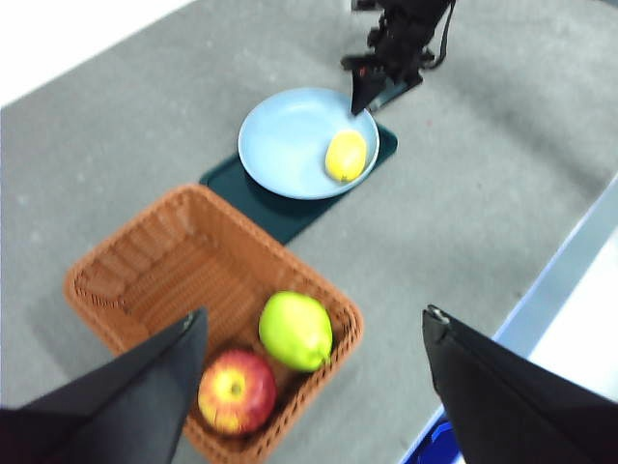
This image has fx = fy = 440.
Operator: Tell me how far into the scene the spot at 229,207 sits, measured from the camera. Use inches. Number only.
Robot: 20.8
Operator: Tell me how far into the scene the plate near 284,144 sits, measured from the camera. Use inches. Number only.
Robot: 25.8
Operator: Tell me how far into the scene the wicker basket near 144,272 sits, measured from the camera. Use inches. Number only.
Robot: 21.4
Operator: Tell me how far into the scene the spot at 499,304 sits, measured from the camera. Use inches. Number only.
Robot: 20.6
